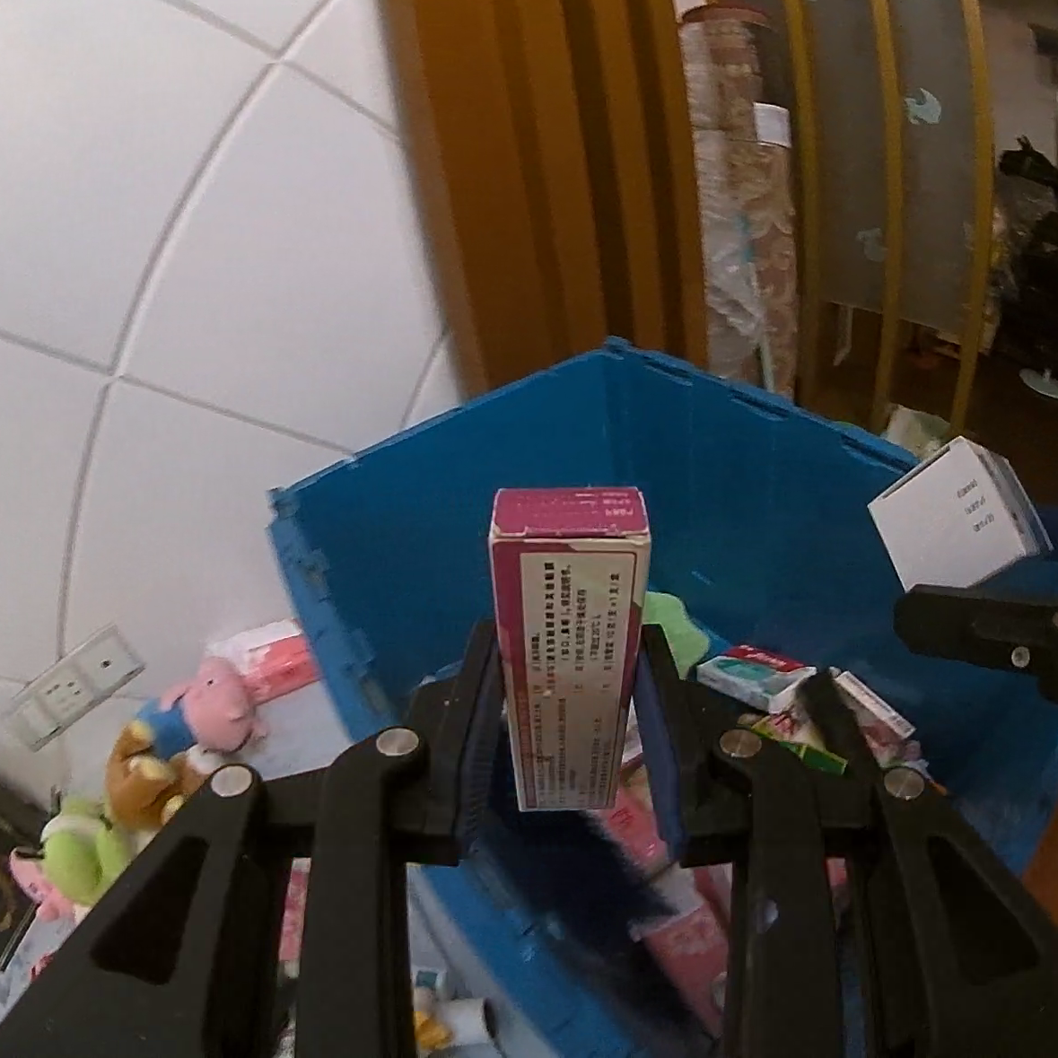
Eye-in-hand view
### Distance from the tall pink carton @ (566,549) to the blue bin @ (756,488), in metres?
0.443 m.

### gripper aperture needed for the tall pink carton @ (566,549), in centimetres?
2.8 cm.

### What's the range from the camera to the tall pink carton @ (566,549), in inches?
3.9 in.

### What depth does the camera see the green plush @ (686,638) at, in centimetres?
61.5 cm.

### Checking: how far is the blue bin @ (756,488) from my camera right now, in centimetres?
50.2 cm.

